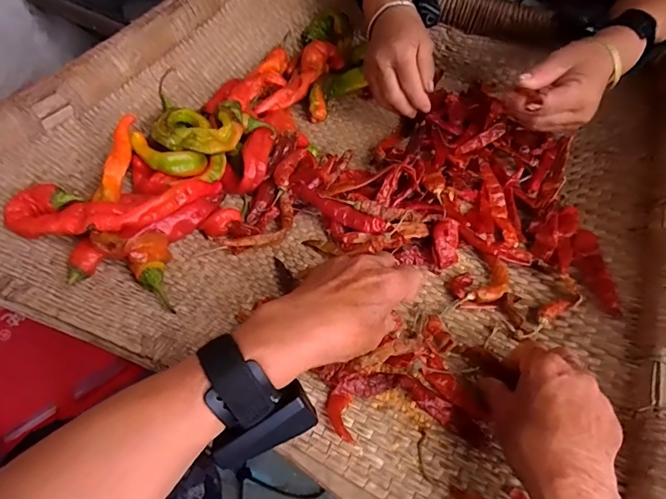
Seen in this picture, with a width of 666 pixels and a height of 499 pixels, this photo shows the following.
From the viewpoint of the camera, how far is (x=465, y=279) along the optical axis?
42.1 cm

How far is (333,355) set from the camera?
285 mm

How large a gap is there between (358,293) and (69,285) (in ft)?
0.80

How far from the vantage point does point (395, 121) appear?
1.872 feet

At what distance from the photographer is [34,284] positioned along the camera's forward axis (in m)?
0.36

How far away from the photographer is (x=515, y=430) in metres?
0.28

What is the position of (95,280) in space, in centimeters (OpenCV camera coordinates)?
(-20.4, 2.6, 37.9)

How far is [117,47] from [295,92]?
196mm

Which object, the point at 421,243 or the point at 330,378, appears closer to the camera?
the point at 330,378

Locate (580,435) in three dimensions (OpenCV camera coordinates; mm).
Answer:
(149, 112, 266)

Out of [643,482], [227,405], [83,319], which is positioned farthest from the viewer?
[83,319]

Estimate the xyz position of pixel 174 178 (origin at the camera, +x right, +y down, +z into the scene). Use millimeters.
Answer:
(-154, -69, 427)

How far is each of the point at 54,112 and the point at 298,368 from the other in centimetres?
33.9

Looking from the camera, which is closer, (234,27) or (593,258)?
(593,258)

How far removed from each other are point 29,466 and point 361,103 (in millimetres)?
518

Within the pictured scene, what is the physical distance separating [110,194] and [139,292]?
0.310ft

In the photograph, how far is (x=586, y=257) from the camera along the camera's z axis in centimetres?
43.3

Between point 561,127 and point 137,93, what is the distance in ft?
1.42

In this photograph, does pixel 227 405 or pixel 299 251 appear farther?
pixel 299 251

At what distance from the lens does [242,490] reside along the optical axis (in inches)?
25.78

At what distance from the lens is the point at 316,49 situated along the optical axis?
574 millimetres

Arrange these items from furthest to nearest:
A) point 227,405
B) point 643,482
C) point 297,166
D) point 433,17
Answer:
point 433,17 → point 297,166 → point 643,482 → point 227,405

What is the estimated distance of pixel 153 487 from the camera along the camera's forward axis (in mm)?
239
